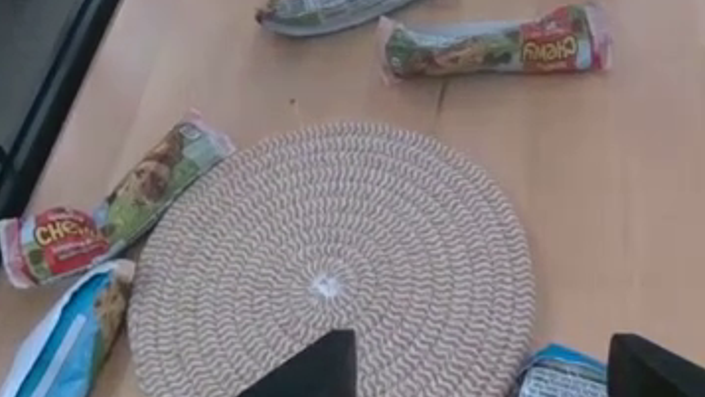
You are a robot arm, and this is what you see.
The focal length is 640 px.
In a pixel editor, which arrow, left or right, would you hold to drag a marker placed on the blue bar at (52, 374) over to the small grey-blue wrapper at (561, 390)?
right
If a hook dragged the small grey-blue wrapper at (561, 390) horizontally until it reached the nearer side edge of the picture, would it move right or left?
right
Compared with panning left, does panning the camera right carry less or more chance of the blue bar at (52, 374) blocking the middle of the view?
less
